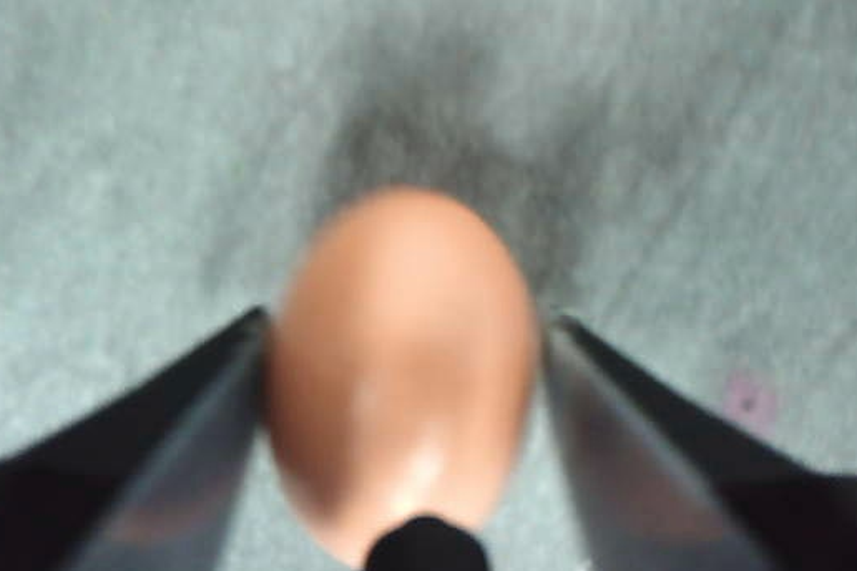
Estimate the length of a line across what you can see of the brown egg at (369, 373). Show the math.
True size: about 4.0 cm
Opposite edges: (270, 352), (525, 407)
Size in pixels = sqrt((525 - 270)^2 + (407 - 352)^2) = 261 px
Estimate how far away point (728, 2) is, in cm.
13.5
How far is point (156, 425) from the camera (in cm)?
8.8
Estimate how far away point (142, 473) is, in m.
0.080
